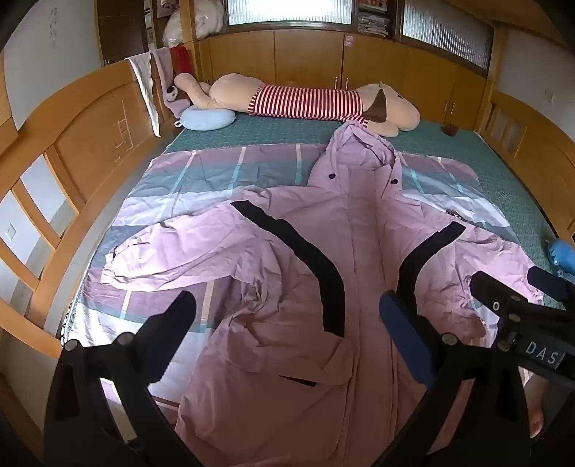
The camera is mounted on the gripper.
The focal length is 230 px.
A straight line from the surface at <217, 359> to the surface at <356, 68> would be 1.41 m long.
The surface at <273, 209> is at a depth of 0.53 m.
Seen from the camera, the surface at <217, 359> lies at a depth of 0.29 m.
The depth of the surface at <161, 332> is 0.07 m.
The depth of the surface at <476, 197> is 0.62 m.
